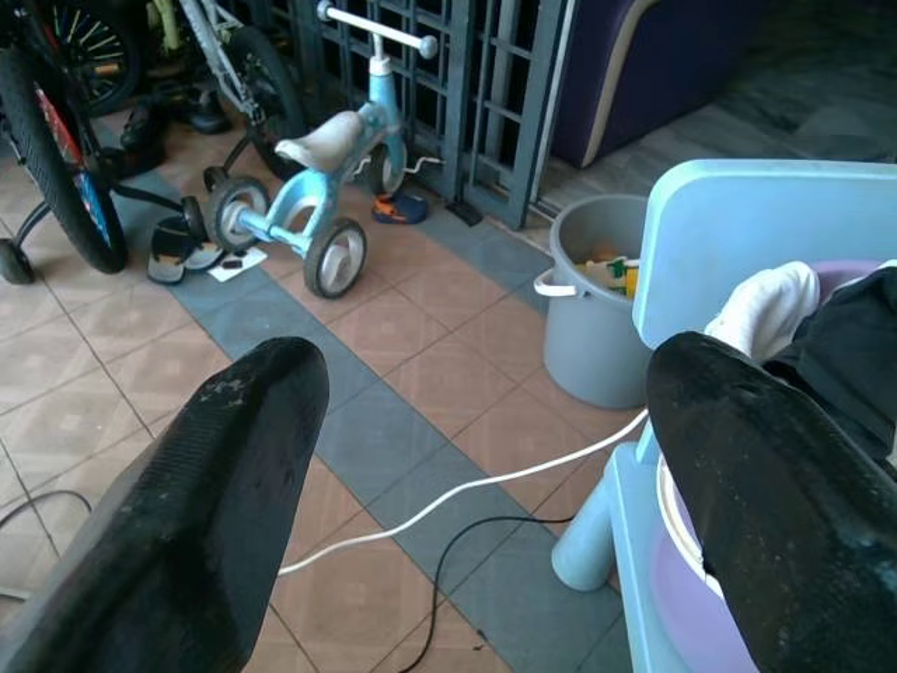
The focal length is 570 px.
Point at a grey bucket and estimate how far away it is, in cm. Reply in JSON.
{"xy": [596, 300], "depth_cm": 91.4}
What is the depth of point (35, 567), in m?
0.839
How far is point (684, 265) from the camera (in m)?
0.498
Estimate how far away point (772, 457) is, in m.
0.066
